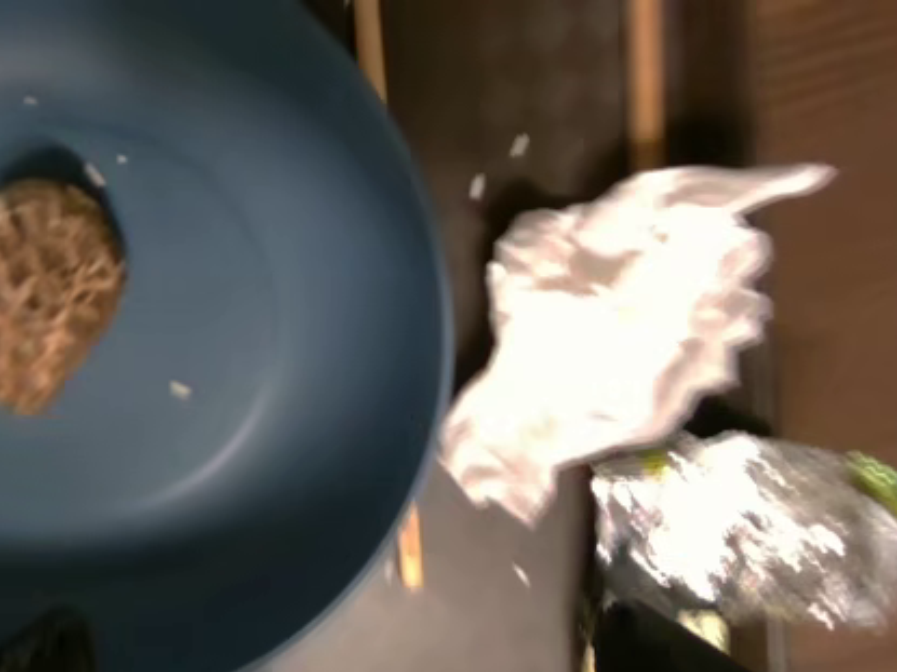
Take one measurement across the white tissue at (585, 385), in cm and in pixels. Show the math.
True size ≈ 11.0 cm
Opposite edges: (525, 521), (683, 168)
Size in pixels = √((683 − 525)² + (521 − 168)²) = 387 px
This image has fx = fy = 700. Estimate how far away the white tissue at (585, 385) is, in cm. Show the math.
Depth = focal length × true size / size in pixels = 700 × 11.0 / 387 = 19.9 cm
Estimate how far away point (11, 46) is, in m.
0.171
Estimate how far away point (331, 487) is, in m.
0.198
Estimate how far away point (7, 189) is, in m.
0.186
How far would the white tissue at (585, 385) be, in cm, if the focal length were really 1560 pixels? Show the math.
Depth = focal length × true size / size in pixels = 1560 × 11.0 / 387 = 44.3 cm
